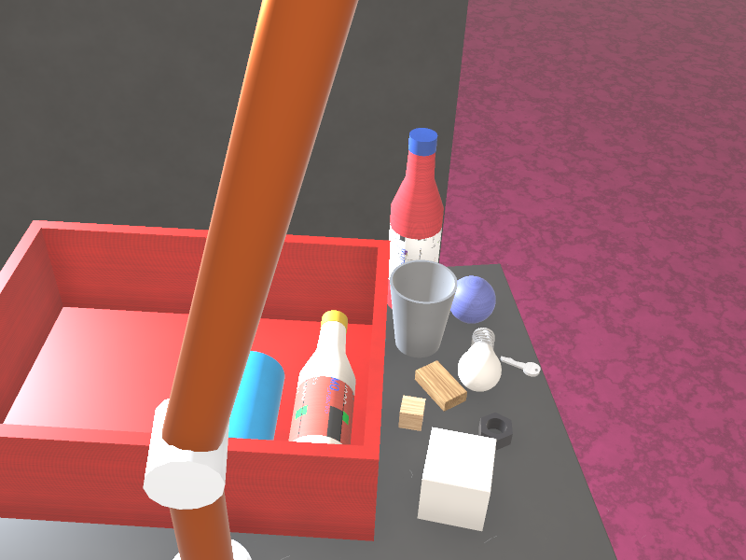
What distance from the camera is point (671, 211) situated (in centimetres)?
251.2

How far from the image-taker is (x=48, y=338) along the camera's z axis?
921 millimetres

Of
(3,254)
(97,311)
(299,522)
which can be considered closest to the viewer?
(299,522)

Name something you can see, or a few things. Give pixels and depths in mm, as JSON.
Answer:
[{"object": "cup", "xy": [421, 316], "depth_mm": 870}, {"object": "block", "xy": [440, 385], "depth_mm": 869}]

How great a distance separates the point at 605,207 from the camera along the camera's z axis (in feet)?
8.251

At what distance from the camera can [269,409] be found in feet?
2.572

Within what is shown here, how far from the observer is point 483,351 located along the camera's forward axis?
86.7 centimetres

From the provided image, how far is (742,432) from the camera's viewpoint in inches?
72.19

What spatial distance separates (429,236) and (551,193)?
5.742 ft

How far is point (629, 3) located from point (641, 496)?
289.0 cm

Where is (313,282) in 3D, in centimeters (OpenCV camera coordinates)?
(-6.8, 0.3, 91.9)

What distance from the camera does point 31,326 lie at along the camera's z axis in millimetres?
878

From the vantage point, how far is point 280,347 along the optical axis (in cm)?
92.2

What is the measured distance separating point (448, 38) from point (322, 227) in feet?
1.295

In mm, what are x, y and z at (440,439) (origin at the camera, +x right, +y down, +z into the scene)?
(64, 149, 754)

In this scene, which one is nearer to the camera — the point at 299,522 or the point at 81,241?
the point at 299,522

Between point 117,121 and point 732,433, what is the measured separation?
1.474 metres

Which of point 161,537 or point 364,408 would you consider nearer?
point 161,537
